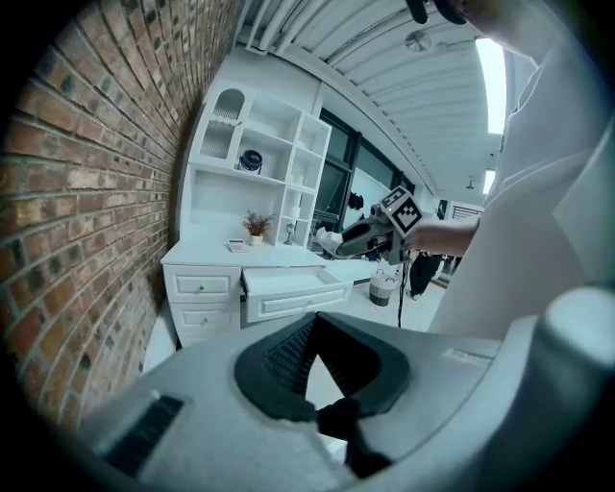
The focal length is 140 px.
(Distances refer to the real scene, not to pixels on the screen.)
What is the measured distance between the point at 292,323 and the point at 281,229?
1257mm

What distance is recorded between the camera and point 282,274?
35.61 inches

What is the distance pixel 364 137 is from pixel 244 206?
7.868 feet

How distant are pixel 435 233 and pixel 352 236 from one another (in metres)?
0.194

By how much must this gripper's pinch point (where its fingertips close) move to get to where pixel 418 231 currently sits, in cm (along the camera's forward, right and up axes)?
(16.8, 23.2, 8.3)

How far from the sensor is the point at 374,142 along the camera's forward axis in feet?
7.300

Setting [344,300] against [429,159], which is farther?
[429,159]

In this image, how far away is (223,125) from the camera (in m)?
0.710

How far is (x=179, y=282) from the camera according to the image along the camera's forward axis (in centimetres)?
56.1

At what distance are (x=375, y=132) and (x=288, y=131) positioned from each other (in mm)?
1717

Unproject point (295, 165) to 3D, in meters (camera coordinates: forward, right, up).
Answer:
(1.293, -0.141, 0.759)

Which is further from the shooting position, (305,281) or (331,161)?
(331,161)

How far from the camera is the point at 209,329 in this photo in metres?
0.703

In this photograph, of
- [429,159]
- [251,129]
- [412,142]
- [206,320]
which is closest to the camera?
[206,320]

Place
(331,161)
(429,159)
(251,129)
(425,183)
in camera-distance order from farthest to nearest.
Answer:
(425,183), (429,159), (331,161), (251,129)

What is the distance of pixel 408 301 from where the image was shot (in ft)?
7.341

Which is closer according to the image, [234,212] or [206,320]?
[206,320]

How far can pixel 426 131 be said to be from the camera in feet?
5.453

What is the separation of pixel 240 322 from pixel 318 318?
971 mm

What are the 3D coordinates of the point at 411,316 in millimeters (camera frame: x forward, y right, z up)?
(1774, 1519, -1084)

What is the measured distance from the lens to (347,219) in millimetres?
2454

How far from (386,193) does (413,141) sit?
122.2 centimetres

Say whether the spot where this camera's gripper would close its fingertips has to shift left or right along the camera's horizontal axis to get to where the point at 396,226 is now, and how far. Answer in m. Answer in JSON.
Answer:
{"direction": "right", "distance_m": 0.156}

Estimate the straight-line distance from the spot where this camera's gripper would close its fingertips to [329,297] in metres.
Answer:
0.717

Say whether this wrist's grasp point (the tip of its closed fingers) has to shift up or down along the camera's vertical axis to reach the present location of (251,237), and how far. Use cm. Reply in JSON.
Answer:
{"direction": "up", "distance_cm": 10.2}

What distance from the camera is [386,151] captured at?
7.846 ft

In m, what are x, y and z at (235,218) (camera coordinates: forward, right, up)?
(1.192, -0.657, 0.228)
